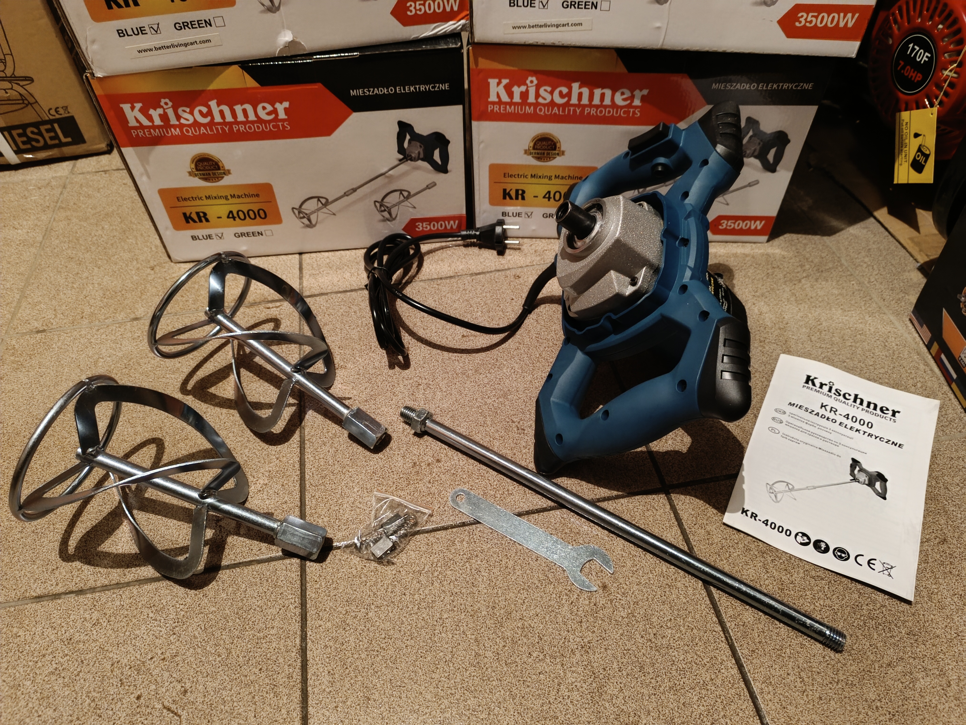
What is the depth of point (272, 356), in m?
0.55
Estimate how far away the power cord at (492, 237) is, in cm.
70.8
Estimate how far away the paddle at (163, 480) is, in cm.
51.8
